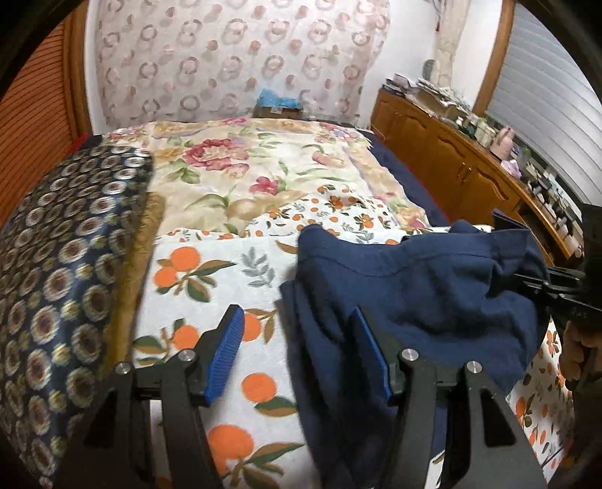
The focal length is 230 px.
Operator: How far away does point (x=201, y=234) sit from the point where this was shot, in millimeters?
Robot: approx. 524 millimeters
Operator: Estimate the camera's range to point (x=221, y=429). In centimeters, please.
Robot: approx. 10.3 centimeters
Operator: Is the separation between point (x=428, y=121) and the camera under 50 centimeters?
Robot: no
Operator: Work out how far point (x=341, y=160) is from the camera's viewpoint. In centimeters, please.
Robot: approx. 90.8 centimeters
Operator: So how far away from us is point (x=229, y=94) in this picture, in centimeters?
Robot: approx. 141.0 centimeters
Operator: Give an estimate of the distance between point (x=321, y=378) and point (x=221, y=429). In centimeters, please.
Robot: approx. 7.1 centimeters
